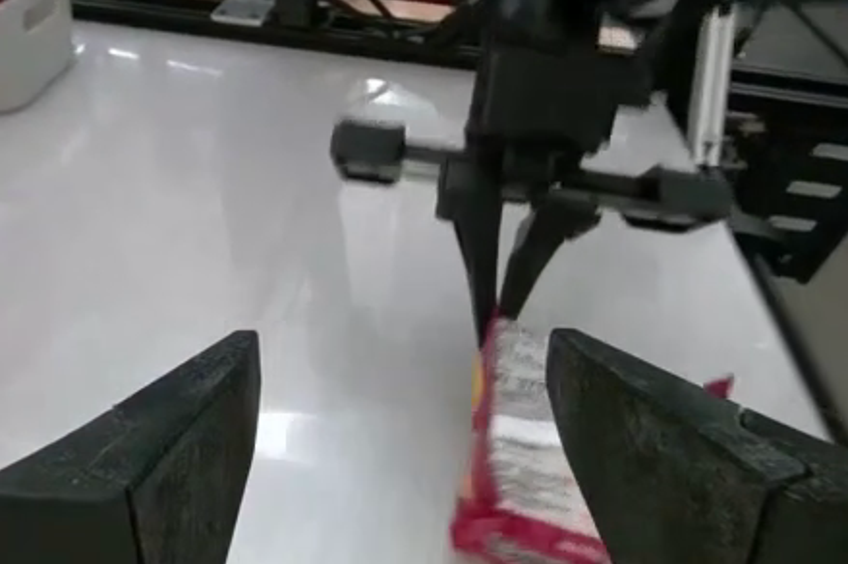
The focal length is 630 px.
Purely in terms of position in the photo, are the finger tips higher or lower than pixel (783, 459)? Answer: higher
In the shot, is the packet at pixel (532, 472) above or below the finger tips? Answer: below
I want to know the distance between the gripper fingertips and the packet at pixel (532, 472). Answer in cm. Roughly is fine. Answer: 15 cm
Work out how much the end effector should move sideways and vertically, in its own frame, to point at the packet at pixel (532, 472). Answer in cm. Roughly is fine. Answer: 6 cm right and 10 cm down
